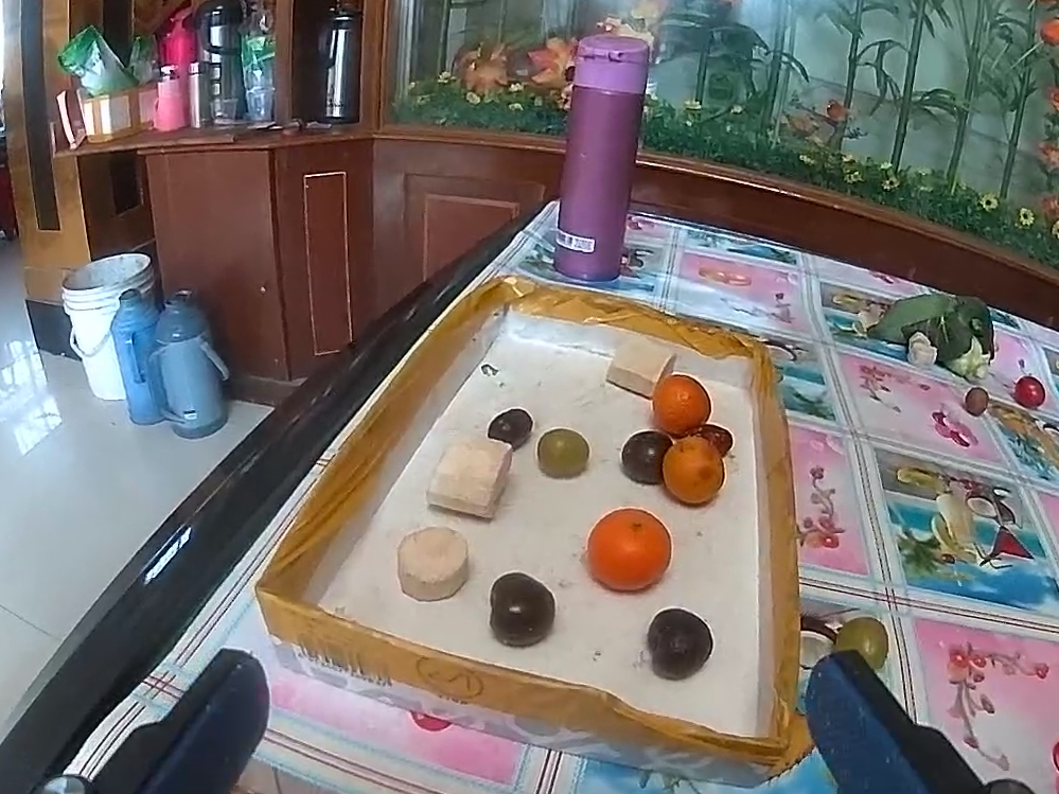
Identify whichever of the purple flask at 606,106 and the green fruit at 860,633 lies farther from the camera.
The purple flask.
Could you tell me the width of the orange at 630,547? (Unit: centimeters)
3.6 cm.
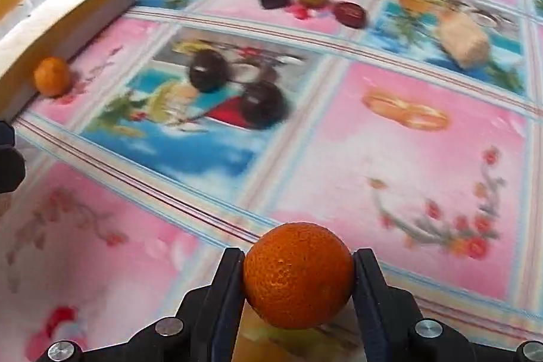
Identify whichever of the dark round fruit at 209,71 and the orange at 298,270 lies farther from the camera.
The dark round fruit.
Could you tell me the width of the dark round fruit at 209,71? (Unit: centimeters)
2.7 cm.
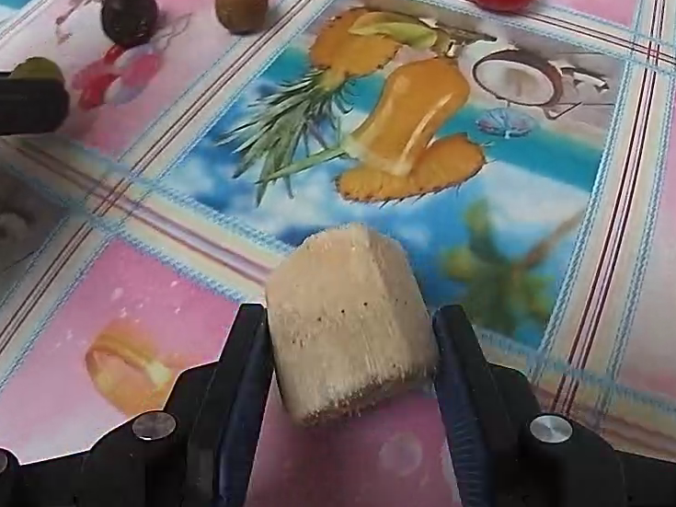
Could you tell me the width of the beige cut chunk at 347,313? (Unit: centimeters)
3.0 cm.
